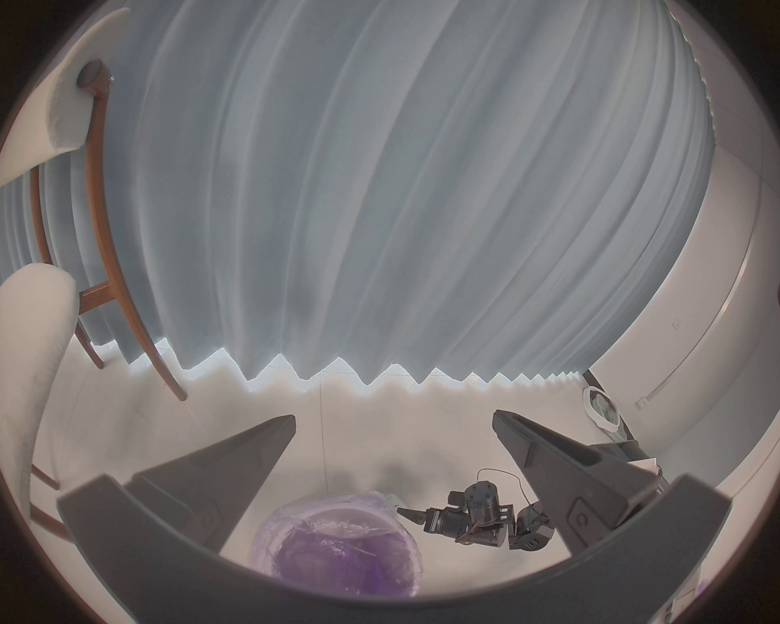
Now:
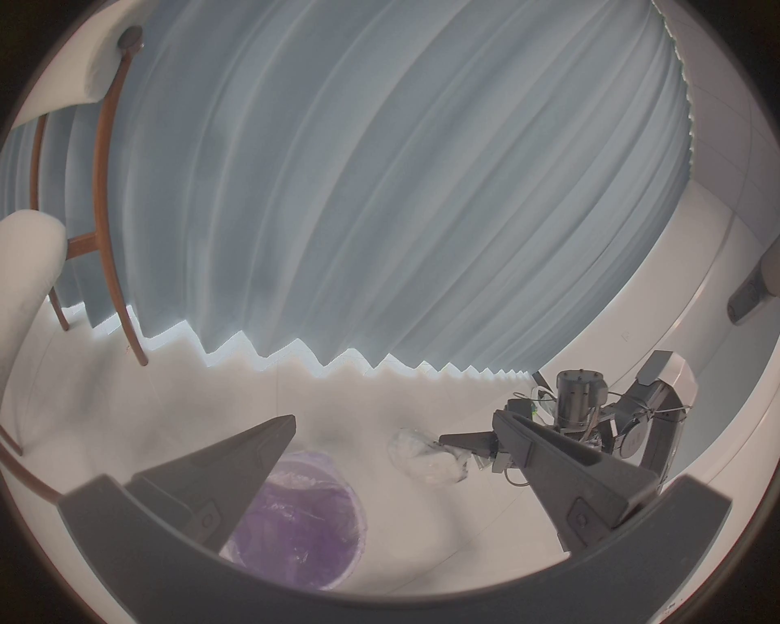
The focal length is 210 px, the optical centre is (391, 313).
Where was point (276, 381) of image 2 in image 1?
[319, 403]
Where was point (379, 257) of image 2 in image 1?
[423, 269]
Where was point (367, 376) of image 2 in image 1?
[412, 392]
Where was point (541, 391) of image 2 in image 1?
[593, 392]
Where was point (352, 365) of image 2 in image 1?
[397, 381]
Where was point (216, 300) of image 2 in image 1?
[251, 327]
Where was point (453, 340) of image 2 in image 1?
[502, 347]
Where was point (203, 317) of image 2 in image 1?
[240, 345]
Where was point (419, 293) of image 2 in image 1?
[467, 302]
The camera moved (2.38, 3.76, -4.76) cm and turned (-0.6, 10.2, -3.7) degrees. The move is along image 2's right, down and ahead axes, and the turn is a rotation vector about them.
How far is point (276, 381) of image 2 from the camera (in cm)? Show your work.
Same point in image 1: (319, 403)
Lens distortion: too large to triangulate
Depth by eye ≈ 59.1 cm
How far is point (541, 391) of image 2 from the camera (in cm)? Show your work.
Same point in image 1: (593, 392)
Lens distortion: too large to triangulate
Depth by eye ≈ 157.0 cm
